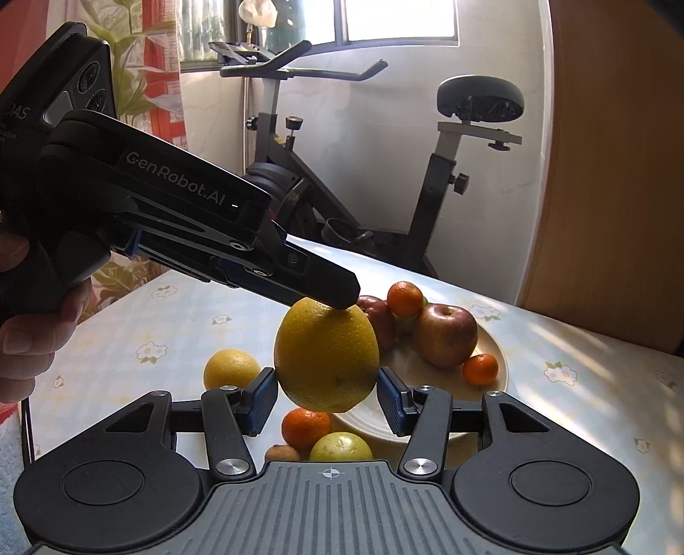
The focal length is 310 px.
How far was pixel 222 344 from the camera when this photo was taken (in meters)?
0.364

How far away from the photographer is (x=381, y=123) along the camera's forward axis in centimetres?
98.7

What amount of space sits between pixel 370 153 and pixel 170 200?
113.0 cm

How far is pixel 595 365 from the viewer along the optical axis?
0.924 feet

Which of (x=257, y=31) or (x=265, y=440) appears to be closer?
(x=265, y=440)

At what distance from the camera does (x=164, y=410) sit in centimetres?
7.5

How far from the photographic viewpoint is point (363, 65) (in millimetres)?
894

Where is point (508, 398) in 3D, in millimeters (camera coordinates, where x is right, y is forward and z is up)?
(54, 81, -30)

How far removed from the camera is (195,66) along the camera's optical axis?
993mm

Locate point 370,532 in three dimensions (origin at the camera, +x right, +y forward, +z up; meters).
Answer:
(0.007, 0.041, -0.038)

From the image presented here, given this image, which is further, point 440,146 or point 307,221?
point 307,221

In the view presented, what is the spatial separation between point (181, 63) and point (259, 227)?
1.435 m

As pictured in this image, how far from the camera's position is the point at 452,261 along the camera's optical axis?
108.7 cm

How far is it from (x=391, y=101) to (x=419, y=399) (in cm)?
110.0

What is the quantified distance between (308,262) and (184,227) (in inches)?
2.11

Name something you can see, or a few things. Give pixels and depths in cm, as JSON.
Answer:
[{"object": "exercise bike", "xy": [427, 179], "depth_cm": 72.7}, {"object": "green-yellow fruit", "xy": [340, 446], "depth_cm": 20.6}, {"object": "plate", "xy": [497, 348], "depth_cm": 29.4}, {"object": "small brown fruit", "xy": [279, 451], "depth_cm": 21.9}, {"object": "mandarin", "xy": [305, 427], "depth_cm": 23.0}]

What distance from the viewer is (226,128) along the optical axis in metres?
1.193

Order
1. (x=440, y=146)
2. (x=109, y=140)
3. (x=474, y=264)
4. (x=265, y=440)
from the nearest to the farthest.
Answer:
(x=109, y=140) < (x=265, y=440) < (x=440, y=146) < (x=474, y=264)
